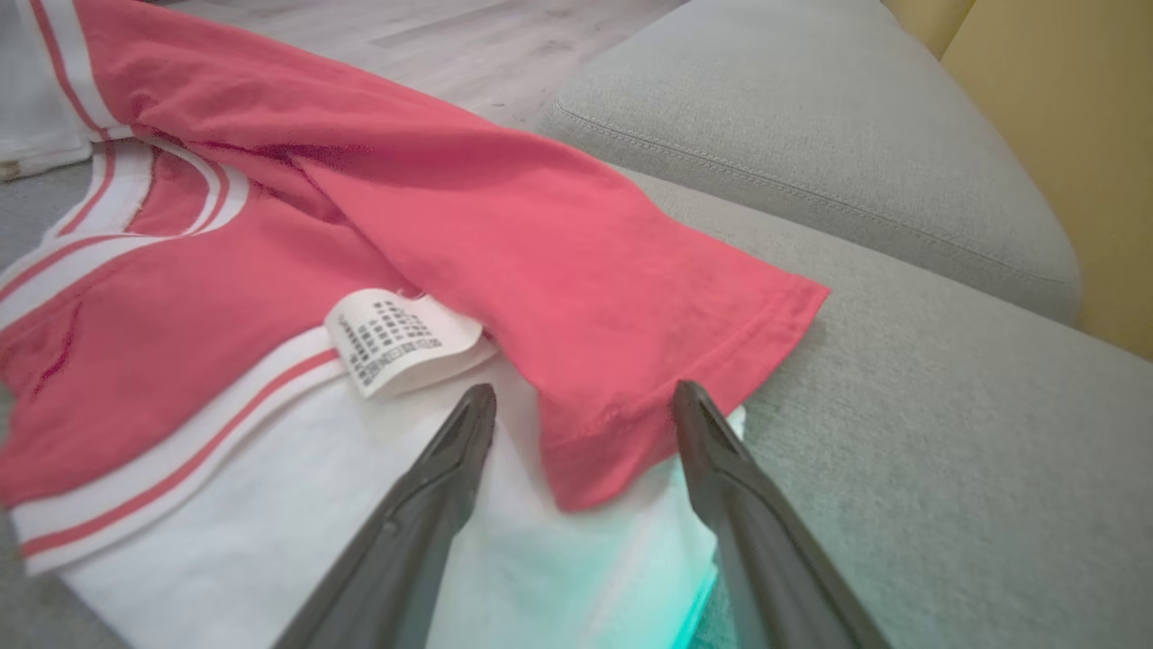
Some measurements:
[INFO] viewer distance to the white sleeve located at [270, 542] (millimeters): 92
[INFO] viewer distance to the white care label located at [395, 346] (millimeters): 99
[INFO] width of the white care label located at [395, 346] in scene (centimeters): 2.9
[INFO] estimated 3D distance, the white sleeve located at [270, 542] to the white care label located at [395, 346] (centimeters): 4.9
